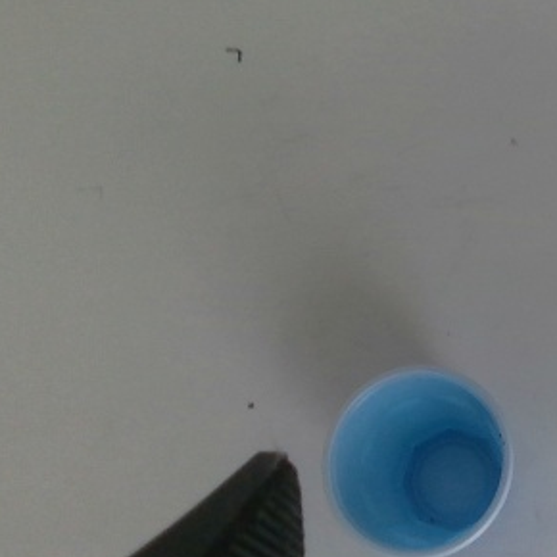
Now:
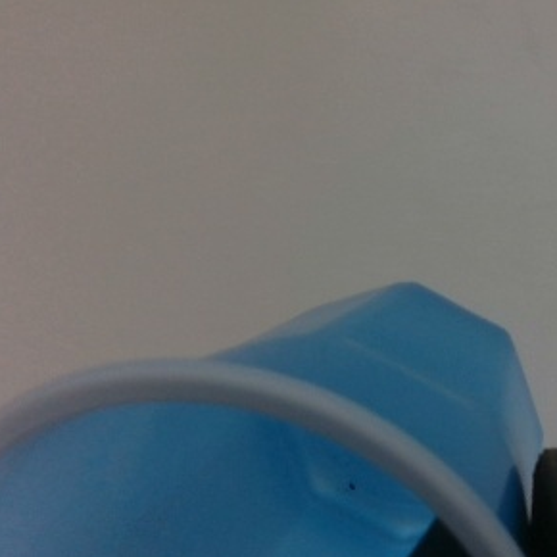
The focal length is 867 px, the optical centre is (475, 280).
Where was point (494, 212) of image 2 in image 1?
[263, 299]
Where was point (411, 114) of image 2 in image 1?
[207, 247]
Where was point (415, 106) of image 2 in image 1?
[209, 242]
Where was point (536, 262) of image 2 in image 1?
[292, 325]
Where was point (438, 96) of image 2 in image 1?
[223, 234]
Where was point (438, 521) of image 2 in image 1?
on the gripper
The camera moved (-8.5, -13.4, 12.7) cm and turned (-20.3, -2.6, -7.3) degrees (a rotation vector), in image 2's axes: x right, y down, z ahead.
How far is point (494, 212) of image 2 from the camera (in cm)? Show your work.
Same point in image 1: (263, 299)
Lens distortion: small
Without the rotation = (263, 299) rotated by (20.3, 2.6, 7.3) degrees = (312, -44)
Disparity in y = -44 - 212 = -256 px
Pixels from centre = -44 - 280 = -324 px
Depth = (focal length × move down - pixels from centre × move ahead) / disparity = (867 × (-13.4) - (-324) × 12.7) / (-256) = (-11617.8 - (-4114.8)) / (-256) = -7503 / (-256) = 29.3 cm
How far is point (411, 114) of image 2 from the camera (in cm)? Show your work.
Same point in image 1: (207, 247)
Lens distortion: small
Without the rotation = (207, 247) rotated by (20.3, 2.6, 7.3) degrees = (256, -111)
Disparity in y = -111 - 114 = -225 px
Pixels from centre = -111 - 280 = -391 px
Depth = (focal length × move down - pixels from centre × move ahead) / disparity = (867 × (-13.4) - (-391) × 12.7) / (-225) = (-11617.8 - (-4965.7)) / (-225) = -6652.1 / (-225) = 29.6 cm
